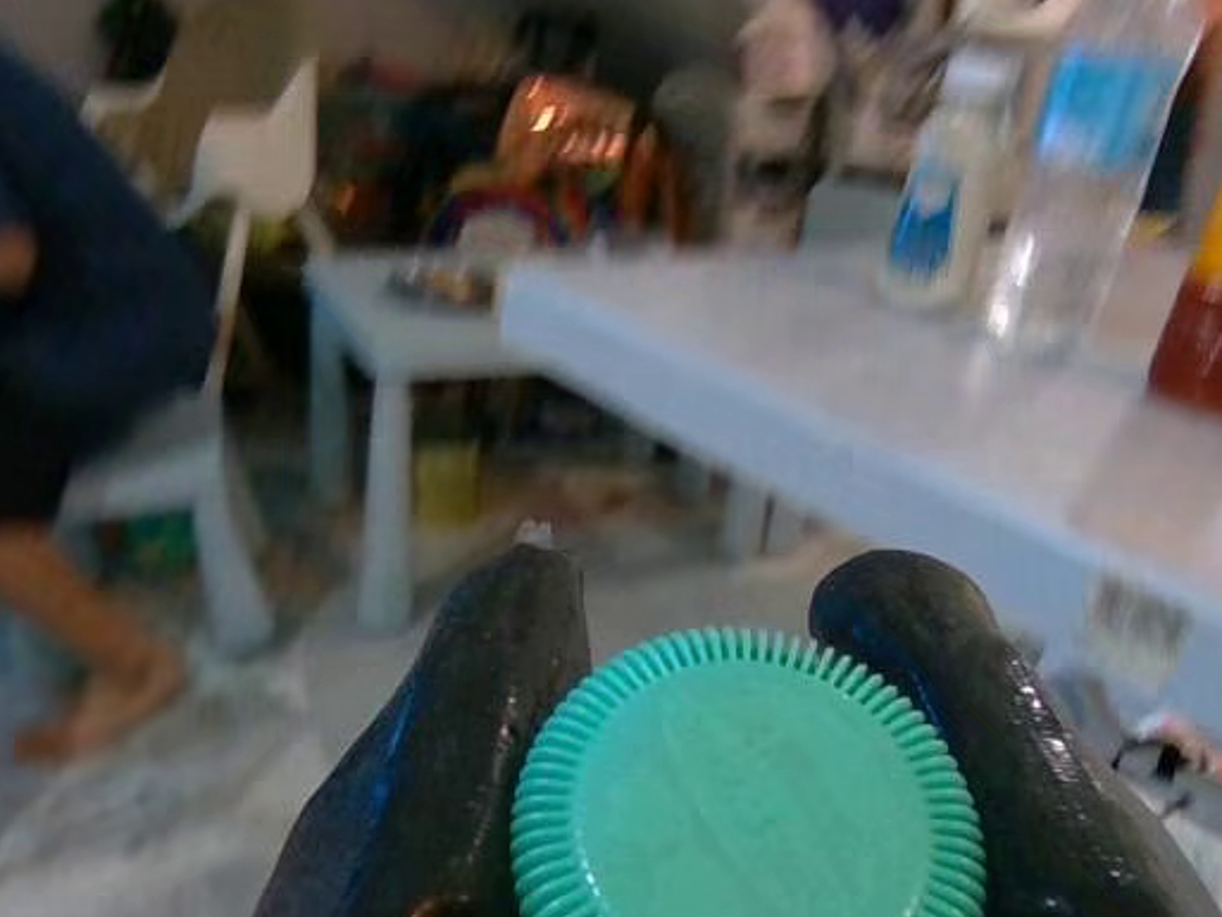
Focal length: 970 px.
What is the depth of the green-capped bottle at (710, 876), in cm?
6.2
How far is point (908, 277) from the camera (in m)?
0.567
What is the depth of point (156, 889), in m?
1.026
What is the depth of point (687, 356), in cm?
44.0
